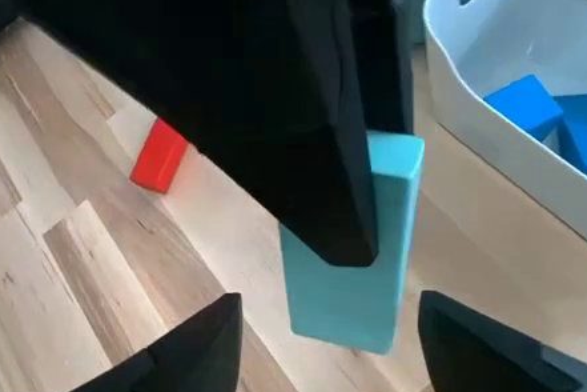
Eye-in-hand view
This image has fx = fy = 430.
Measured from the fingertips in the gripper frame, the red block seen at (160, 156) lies 0.106 meters to the left, 0.002 meters up and 0.206 meters forward.
